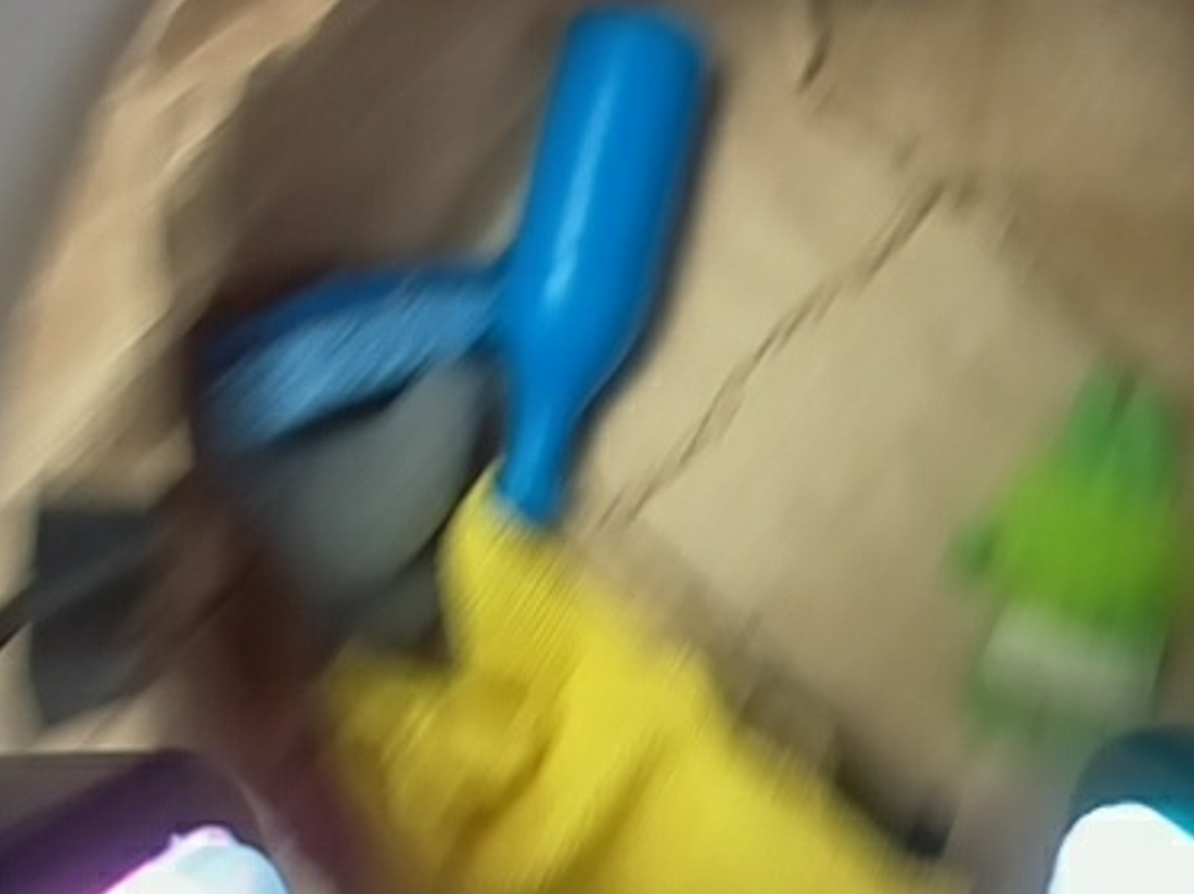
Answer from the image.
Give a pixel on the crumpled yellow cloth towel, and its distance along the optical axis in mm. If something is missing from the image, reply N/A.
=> 595,774, 220 mm
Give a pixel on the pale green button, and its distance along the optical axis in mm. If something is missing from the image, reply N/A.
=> N/A
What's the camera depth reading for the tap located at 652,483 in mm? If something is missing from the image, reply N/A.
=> N/A
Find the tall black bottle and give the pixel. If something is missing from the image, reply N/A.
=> N/A
